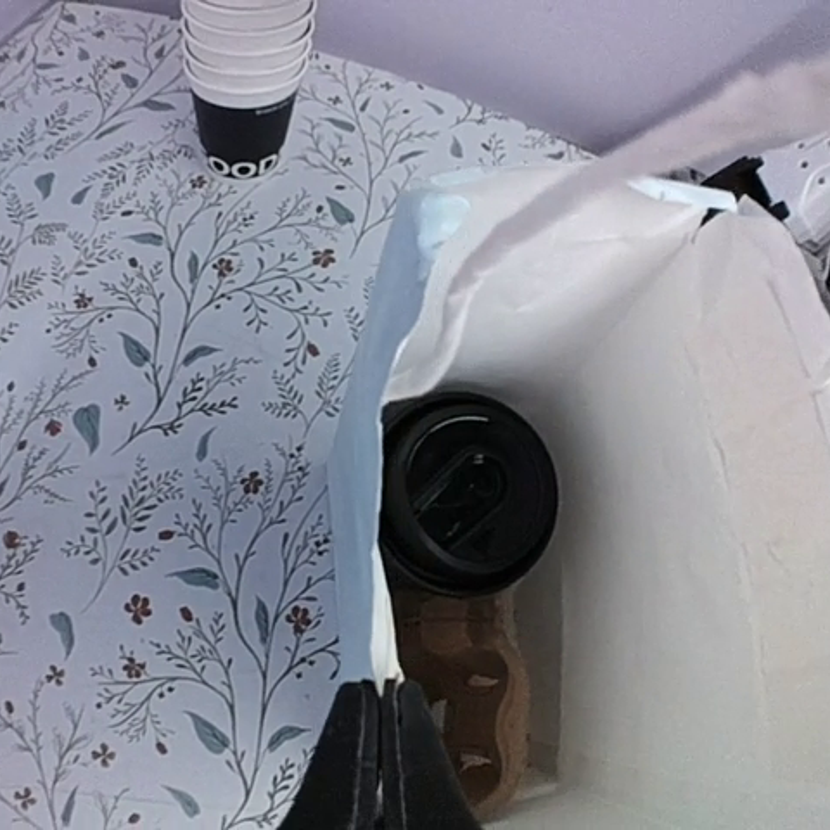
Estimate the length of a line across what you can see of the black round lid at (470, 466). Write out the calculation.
Physical span ≈ 8.4 cm
Edges: (466, 594), (473, 395)
Span in pixels = √((473 − 466)² + (594 − 395)²) = 199 px
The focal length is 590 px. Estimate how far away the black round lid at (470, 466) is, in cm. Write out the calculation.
Distance = focal length × physical span / span in pixels = 590 × 8.4 / 199 = 24.9 cm
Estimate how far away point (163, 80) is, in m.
0.484
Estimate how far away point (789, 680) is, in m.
0.150
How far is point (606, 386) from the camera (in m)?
0.237
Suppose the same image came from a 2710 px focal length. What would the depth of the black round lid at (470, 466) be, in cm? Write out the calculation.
Distance = focal length × physical span / span in pixels = 2710 × 8.4 / 199 = 114.4 cm
